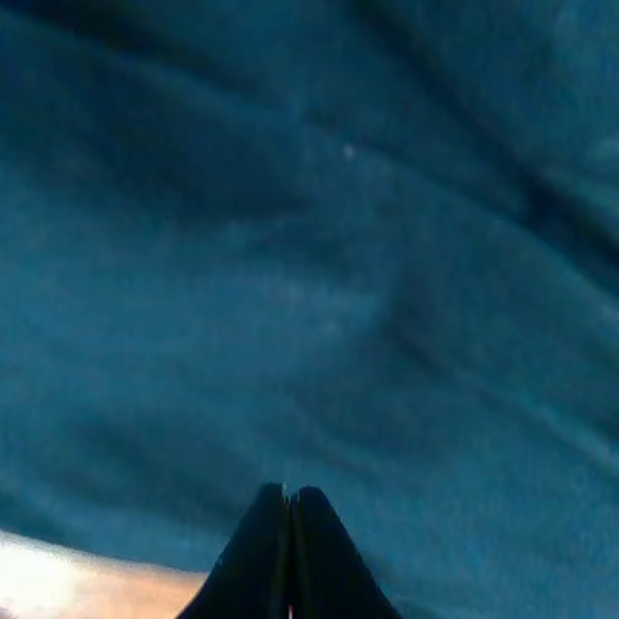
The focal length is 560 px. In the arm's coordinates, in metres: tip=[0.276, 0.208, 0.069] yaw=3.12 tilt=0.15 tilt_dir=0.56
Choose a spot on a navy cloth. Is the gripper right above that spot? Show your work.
Navy cloth: at (394, 251)
Where the gripper would land: (324, 298)
Gap right in the image ~ 0.019 m
Gap up in the image ~ 0.015 m
Image right, in the arm's axes = (cos(yaw), sin(yaw)) = (cos(3.12), sin(3.12)) = (-1.000, 0.022)
Image up, in the arm's axes = (-sin(yaw), cos(yaw)) = (-0.022, -1.000)
Move = gap right * image right + gap up * image up = 0.019 * (-1.000, 0.022) + 0.015 * (-0.022, -1.000) = (-0.019, -0.015) m
New position = tip + move = (0.276, 0.208) + (-0.019, -0.015) = (0.257, 0.193) m
Length of the move = sqrt((-0.019)**2 + (-0.015)**2) = 0.024 m
Lined up (within 0.02 m)? 0.024 >= 0.02, so no
